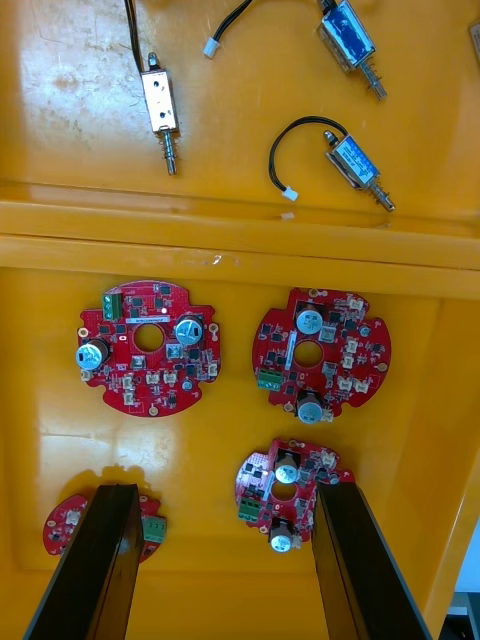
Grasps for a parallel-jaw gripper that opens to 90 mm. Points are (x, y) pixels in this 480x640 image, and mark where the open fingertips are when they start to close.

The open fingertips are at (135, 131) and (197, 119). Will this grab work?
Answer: Yes

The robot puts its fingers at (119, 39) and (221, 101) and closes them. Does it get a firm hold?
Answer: No

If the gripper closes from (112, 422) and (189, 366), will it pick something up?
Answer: No

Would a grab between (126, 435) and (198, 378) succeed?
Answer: No

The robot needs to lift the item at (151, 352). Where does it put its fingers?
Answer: [[100, 284], [113, 410]]

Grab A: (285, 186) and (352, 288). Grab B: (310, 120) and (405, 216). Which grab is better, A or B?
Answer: B

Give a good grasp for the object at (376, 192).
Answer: [[334, 195], [381, 150]]

